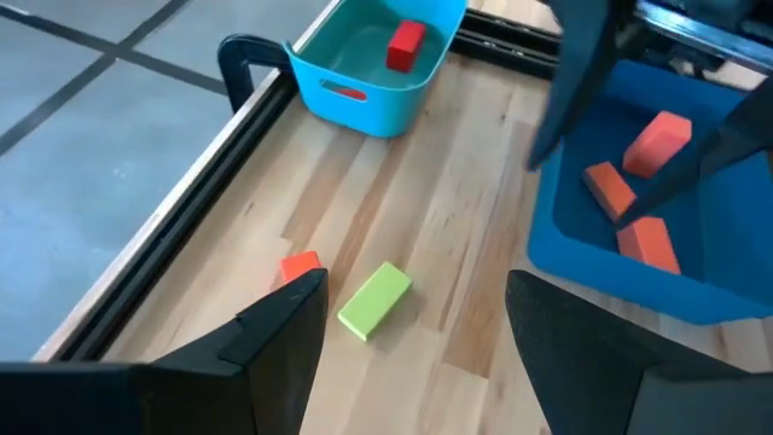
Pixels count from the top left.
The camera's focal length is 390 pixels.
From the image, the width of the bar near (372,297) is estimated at 3.0 centimeters.
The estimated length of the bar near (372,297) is 6.2 centimeters.
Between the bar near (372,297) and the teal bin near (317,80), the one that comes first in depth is the bar.
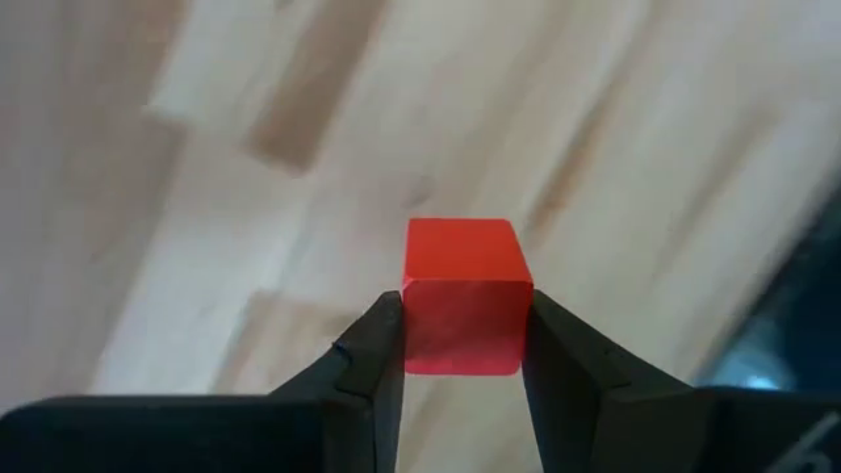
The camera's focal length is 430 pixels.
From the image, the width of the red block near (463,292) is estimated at 2.7 centimeters.
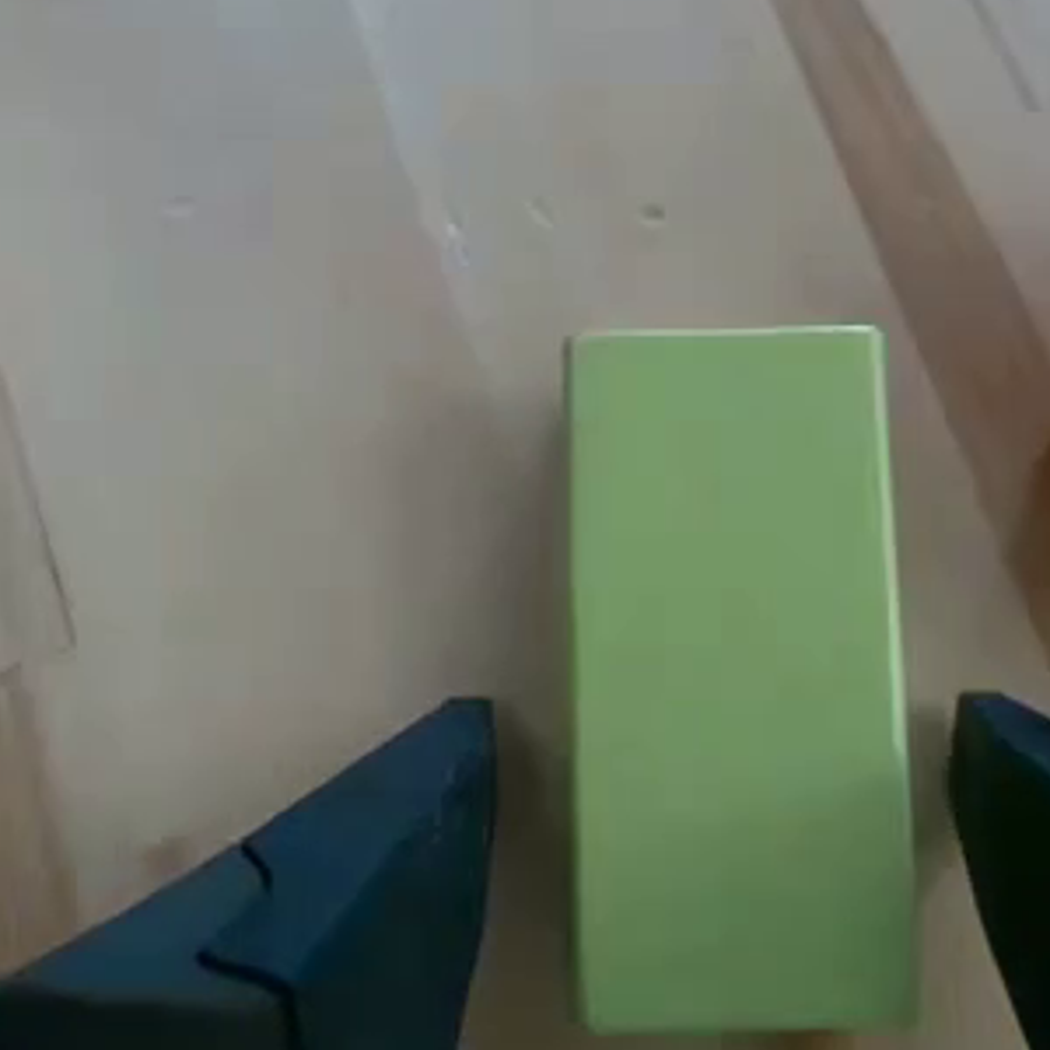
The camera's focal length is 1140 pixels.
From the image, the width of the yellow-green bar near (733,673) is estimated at 2.6 centimeters.
